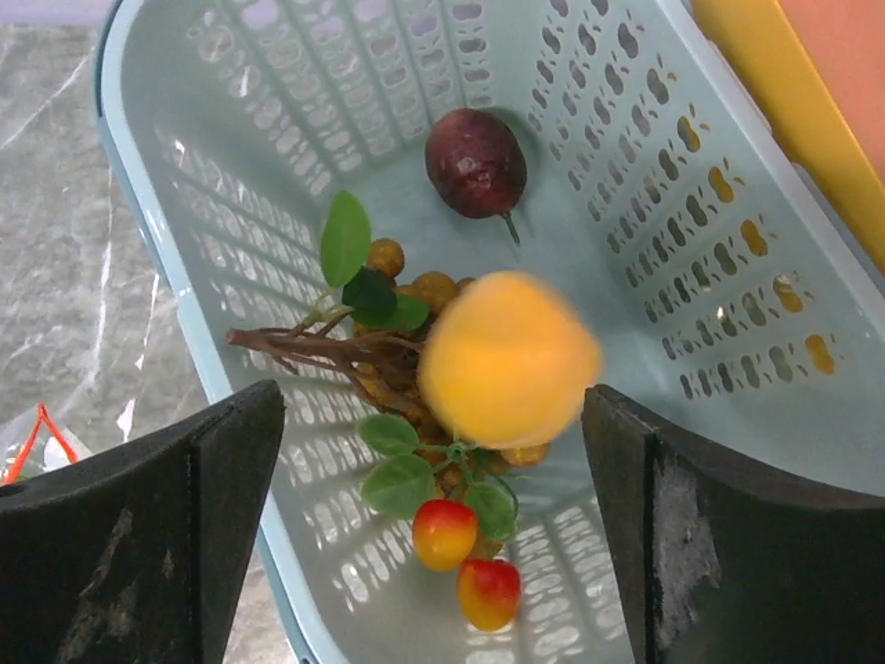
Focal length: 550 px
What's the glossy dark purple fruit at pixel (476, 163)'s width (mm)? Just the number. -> 61
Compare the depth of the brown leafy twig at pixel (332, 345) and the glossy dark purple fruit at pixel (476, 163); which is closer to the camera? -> brown leafy twig
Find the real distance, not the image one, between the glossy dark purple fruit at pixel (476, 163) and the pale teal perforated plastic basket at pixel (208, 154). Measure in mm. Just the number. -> 135
